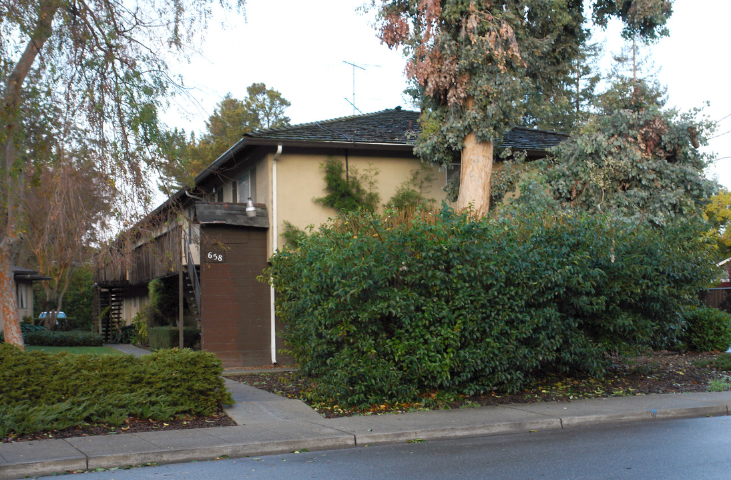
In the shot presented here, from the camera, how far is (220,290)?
645 inches

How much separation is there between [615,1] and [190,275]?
1406cm

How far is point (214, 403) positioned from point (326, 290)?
2389mm

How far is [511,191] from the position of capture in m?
17.7

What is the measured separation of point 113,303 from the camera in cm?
3419

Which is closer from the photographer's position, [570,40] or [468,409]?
[468,409]

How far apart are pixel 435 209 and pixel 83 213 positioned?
9.05 metres

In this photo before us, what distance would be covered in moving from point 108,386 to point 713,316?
15503mm

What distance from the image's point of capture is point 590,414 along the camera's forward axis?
9.41 m

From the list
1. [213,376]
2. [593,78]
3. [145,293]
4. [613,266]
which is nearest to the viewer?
[213,376]

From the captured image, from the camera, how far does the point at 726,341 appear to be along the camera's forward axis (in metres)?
17.2

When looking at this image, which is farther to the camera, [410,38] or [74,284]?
[74,284]

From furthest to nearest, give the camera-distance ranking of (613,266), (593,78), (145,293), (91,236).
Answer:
1. (593,78)
2. (145,293)
3. (91,236)
4. (613,266)

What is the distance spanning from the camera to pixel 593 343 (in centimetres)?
1174

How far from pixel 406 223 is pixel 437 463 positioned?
4601 millimetres

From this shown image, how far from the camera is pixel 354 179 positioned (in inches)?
698

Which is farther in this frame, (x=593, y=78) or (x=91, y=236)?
(x=593, y=78)

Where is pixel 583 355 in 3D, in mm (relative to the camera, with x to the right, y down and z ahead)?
(3957, 2106, 11672)

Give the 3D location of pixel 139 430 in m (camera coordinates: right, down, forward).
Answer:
(-3.00, 2.53, 8.53)

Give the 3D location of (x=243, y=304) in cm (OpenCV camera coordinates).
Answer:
(-316, 167, 1661)

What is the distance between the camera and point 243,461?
287 inches

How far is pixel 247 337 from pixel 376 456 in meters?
9.75

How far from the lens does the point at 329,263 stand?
9.75 m
